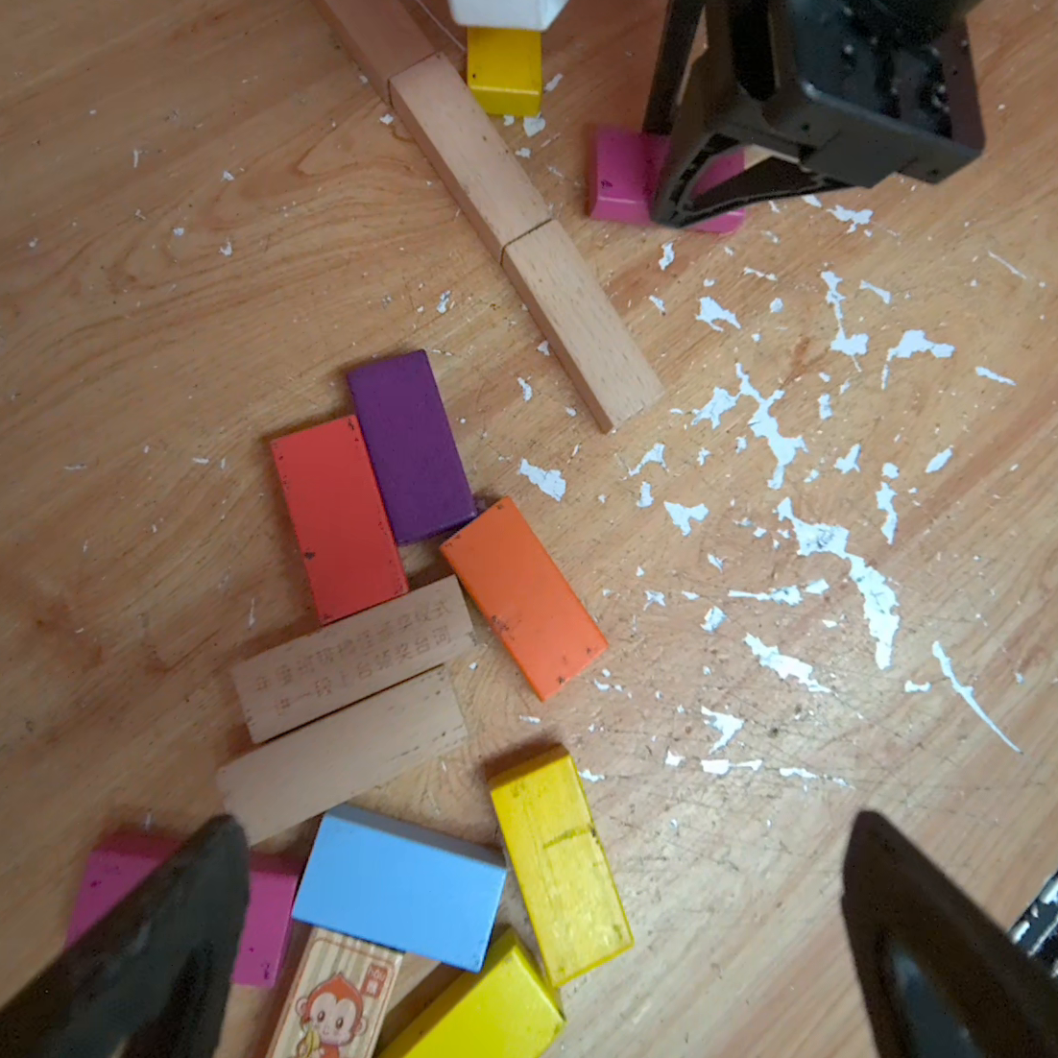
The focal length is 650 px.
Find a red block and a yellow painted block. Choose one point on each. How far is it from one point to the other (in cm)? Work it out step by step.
Red block: at (335, 518), depth ≈ 21.6 cm
Yellow painted block: at (560, 891), depth ≈ 20.6 cm
Gap in the image plane ≈ 13.4 cm
Depth gap = 21.6 − 20.6 = 1.0 cm
Total distance = √(gap in the image plane² + depth gap²) = √(13.4² + 1.0²) = 13.4 cm
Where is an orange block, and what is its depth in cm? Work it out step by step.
Location: (524, 599)
Edge pixels: (473, 522), (577, 675)
Apparent size = √((577 − 473)² + (675 − 522)²) = 185 px
Real size ≈ 6.0 cm
Distance = focal length × real size / apparent size = 650 × 6.0 / 185 = 21.1 cm
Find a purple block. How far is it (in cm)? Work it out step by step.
Location: (412, 442)
Edge pixels: (382, 360), (440, 536)
Apparent size = √((440 − 382)² + (536 − 360)²) = 185 px
Real size ≈ 6.2 cm
Distance = focal length × real size / apparent size = 650 × 6.2 / 185 = 21.8 cm
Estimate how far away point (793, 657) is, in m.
0.246
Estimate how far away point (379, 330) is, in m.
0.245
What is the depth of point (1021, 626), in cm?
26.2
